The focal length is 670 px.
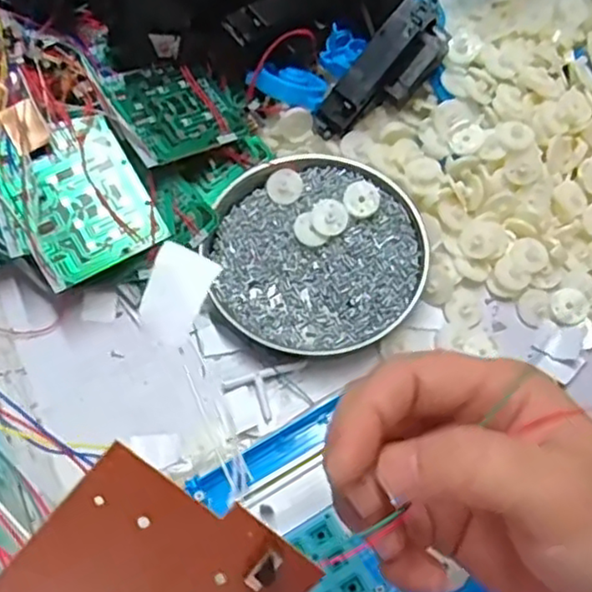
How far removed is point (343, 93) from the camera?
42.9cm

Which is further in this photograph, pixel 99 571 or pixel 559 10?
pixel 559 10

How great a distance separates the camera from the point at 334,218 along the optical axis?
41.7 cm

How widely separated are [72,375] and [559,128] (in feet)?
1.119

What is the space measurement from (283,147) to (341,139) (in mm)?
41

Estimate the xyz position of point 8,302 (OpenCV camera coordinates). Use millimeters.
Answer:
(-177, 4, 418)

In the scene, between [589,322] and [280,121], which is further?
[280,121]

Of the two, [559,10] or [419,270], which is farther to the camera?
[559,10]

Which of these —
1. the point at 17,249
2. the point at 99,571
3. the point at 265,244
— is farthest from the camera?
the point at 265,244

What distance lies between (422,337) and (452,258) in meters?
0.058

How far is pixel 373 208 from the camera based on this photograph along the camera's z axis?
424mm

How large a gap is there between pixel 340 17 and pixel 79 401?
313 millimetres

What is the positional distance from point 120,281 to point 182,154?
85 mm

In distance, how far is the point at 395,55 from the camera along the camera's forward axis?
422 mm

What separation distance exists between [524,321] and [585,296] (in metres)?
0.041

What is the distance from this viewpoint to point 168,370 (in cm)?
39.7

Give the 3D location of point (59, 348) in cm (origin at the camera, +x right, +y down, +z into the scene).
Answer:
(-14.2, 3.2, 40.5)

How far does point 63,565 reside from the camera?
18.7 centimetres

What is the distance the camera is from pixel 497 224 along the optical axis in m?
0.423

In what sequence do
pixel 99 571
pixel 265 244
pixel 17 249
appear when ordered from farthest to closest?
pixel 265 244 → pixel 17 249 → pixel 99 571

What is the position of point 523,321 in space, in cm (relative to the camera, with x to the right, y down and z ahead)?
(14.2, 1.6, 40.8)

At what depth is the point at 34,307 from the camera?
0.417 m

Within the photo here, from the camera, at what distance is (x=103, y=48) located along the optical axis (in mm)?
432
